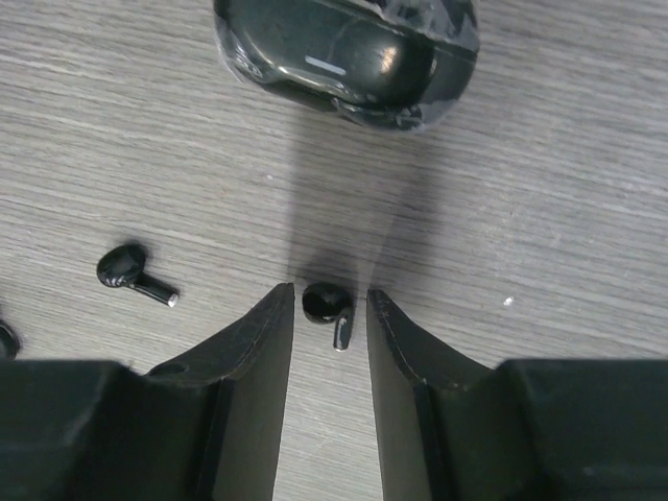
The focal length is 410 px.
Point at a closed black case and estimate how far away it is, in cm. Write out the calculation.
Pixel: (346, 53)
Endpoints: (227, 66), (475, 66)
Size in pixels = 475 − 227 = 248 px
Actual size ≈ 6.2 cm
Depth = focal length × actual size / size in pixels = 410 × 6.2 / 248 = 10.2 cm
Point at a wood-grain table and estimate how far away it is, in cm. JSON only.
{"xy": [543, 209], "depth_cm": 12.7}
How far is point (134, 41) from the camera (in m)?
0.126
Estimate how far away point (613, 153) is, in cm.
11.7
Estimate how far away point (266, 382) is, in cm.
9.1
